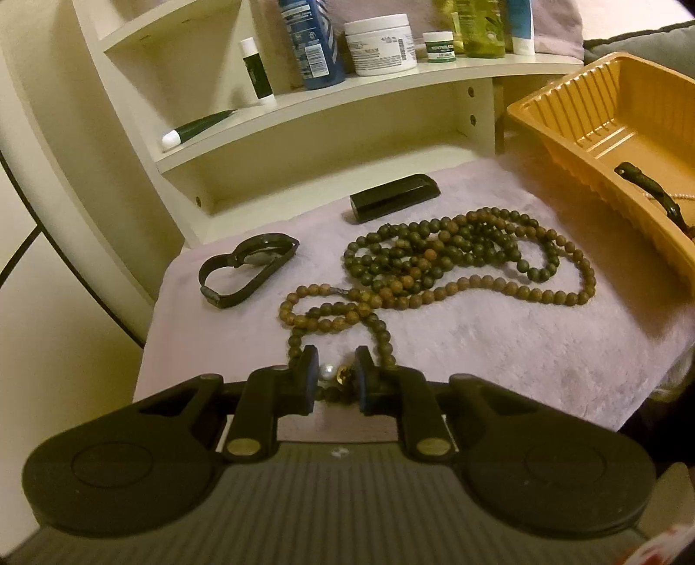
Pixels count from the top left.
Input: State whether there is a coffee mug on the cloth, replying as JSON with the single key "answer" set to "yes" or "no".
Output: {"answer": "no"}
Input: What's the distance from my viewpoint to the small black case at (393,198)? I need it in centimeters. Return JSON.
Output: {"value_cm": 24.3}
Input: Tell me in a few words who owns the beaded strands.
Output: Can't tell from the photo.
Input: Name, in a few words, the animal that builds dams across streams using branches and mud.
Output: The beaver
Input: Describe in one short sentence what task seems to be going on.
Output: The gripper seems to be picking up strands of beads from a cloth-covered surface.
